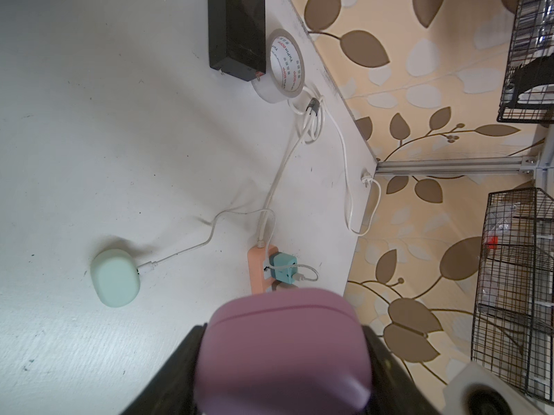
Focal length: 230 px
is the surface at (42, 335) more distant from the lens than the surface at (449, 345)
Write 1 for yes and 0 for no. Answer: 0
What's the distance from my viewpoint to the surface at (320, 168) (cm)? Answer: 55.6 cm or so.
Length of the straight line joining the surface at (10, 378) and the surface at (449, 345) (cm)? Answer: Estimated: 78.5 cm.
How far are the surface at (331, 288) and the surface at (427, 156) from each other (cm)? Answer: approx 50.2 cm
